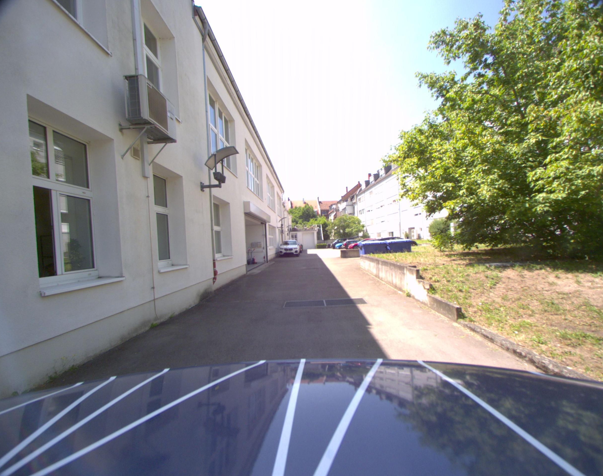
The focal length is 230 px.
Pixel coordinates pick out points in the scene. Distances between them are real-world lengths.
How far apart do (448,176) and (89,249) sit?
7703 millimetres

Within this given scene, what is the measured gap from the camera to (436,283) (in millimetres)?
5152

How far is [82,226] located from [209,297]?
3.96 metres

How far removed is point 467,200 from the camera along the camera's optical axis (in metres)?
6.23

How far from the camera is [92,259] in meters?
3.69

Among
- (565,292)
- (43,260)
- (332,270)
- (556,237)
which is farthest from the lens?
(332,270)

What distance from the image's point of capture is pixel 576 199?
417 centimetres

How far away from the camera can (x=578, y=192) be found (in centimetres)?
403

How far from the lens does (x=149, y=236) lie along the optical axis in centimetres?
450

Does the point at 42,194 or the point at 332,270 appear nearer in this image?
the point at 42,194

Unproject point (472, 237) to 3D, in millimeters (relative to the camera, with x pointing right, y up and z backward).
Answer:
(5053, 1, -6627)

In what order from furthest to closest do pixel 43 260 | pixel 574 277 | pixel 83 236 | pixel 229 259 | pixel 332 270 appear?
pixel 332 270, pixel 229 259, pixel 574 277, pixel 83 236, pixel 43 260

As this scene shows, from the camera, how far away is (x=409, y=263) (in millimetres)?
7152

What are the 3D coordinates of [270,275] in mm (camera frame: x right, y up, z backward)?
(-1563, -1937, -11650)

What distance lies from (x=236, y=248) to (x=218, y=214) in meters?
1.69

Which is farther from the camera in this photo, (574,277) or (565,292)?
(574,277)

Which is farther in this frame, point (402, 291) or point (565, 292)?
point (402, 291)

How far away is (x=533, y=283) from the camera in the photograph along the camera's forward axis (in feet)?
14.4

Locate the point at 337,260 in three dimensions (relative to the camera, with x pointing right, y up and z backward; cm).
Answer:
(277, -170, -1713)

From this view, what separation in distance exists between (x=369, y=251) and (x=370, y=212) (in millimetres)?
41391

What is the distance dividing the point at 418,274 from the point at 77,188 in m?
6.74

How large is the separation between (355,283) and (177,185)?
6399 millimetres

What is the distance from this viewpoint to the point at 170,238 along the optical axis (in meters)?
5.73
